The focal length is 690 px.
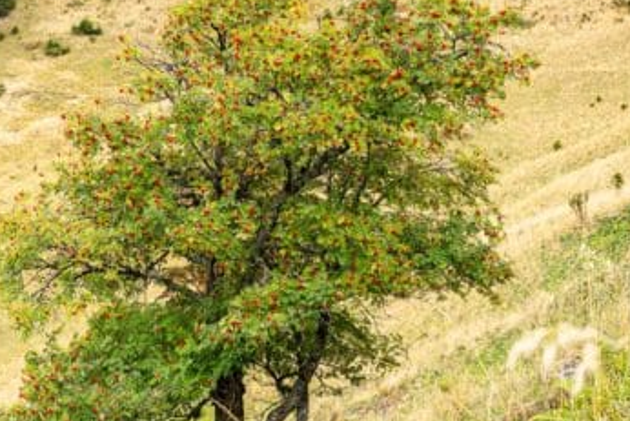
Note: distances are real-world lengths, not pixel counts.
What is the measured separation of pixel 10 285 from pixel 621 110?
121 feet

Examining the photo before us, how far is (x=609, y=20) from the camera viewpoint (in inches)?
2095

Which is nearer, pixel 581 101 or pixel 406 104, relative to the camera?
pixel 406 104

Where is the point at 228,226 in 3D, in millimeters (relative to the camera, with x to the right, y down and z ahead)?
(-1223, 232, 9703)

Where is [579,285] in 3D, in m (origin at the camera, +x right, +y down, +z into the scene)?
(4.14, 1.18, 11.51)

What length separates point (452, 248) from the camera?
35.1ft

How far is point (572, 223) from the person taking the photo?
23.3m

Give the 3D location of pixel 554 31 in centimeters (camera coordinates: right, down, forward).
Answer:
(1759, -1324, 5419)

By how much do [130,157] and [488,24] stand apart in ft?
17.9

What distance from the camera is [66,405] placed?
9236 mm

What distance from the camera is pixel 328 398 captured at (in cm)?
1766

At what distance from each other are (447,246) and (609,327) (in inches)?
191

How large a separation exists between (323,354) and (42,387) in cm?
426

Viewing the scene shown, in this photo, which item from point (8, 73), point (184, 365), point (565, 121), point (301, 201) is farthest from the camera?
point (8, 73)

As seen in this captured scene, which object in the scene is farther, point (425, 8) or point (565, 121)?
point (565, 121)

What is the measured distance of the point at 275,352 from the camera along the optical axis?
10.8 meters

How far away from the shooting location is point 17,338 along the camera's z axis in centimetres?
3157

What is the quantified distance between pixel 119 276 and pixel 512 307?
1036 centimetres

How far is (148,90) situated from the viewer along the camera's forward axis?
10.3m

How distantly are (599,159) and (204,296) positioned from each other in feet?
84.4

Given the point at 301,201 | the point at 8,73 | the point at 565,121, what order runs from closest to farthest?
the point at 301,201, the point at 565,121, the point at 8,73

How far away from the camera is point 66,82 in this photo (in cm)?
6451

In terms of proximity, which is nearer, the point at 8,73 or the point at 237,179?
the point at 237,179
